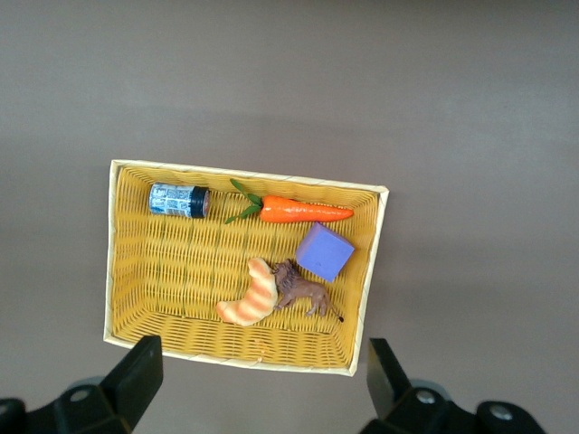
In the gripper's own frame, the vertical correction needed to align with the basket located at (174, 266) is 6.5 cm down.
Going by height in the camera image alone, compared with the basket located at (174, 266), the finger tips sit lower.
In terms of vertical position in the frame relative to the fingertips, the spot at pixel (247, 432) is further down.
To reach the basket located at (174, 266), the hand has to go left.
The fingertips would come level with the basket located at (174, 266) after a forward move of 40.1 cm.
